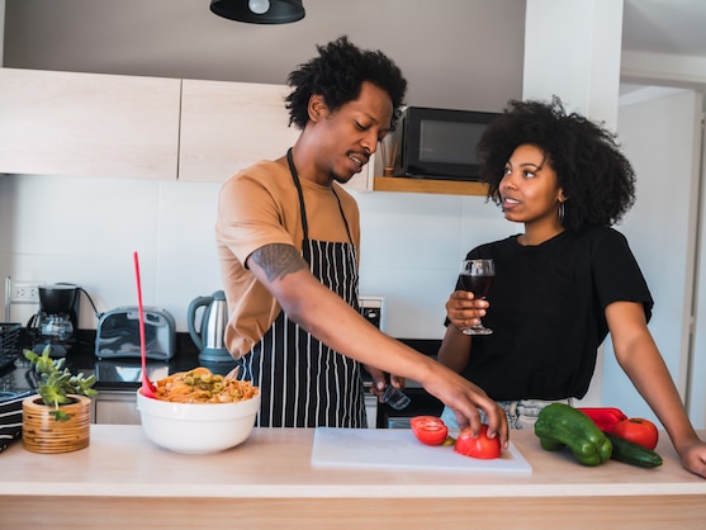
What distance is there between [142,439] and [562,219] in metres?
1.20

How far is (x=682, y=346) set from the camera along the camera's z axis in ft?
12.3

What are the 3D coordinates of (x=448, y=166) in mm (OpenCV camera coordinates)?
(371, -383, 2938)

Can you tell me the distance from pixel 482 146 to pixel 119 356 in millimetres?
1718

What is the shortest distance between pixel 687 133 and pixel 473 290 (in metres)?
2.56

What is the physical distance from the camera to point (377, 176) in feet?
10.3

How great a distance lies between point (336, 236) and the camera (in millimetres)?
1982

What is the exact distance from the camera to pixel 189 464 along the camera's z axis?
1311mm

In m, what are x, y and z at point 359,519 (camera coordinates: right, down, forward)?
(0.01, 0.47, 1.40)

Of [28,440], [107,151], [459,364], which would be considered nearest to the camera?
[28,440]

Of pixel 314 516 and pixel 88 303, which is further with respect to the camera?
pixel 88 303

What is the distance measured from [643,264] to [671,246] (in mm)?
323

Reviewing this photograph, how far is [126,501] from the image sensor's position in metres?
1.35

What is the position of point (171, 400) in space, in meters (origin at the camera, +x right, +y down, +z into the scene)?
(-0.32, 0.24, 1.34)

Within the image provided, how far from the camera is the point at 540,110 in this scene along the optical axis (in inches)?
83.7

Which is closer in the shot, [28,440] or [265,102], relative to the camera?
[28,440]

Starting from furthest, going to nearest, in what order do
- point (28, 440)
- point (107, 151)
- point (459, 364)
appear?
point (107, 151), point (459, 364), point (28, 440)

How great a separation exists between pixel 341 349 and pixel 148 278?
2.08 meters

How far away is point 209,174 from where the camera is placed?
9.57 ft

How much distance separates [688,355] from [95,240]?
2914 millimetres

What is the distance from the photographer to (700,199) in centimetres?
373

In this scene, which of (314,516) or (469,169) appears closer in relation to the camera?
(314,516)

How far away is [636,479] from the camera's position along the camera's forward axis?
53.1 inches
